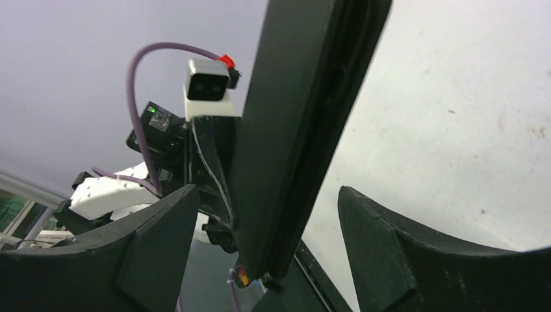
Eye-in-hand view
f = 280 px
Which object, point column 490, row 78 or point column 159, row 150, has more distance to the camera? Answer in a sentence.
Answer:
Point column 490, row 78 is the more distant one.
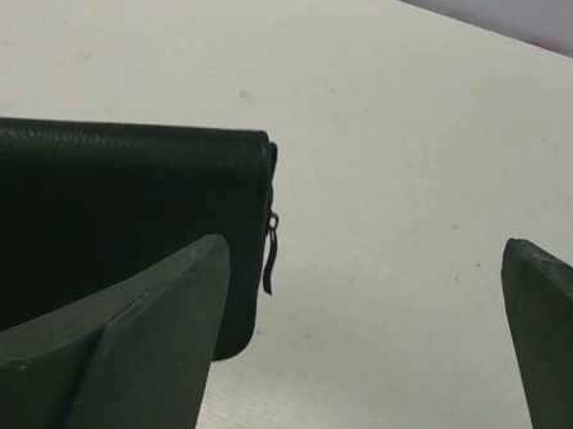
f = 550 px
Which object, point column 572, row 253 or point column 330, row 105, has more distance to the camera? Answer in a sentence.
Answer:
Point column 330, row 105 is the more distant one.
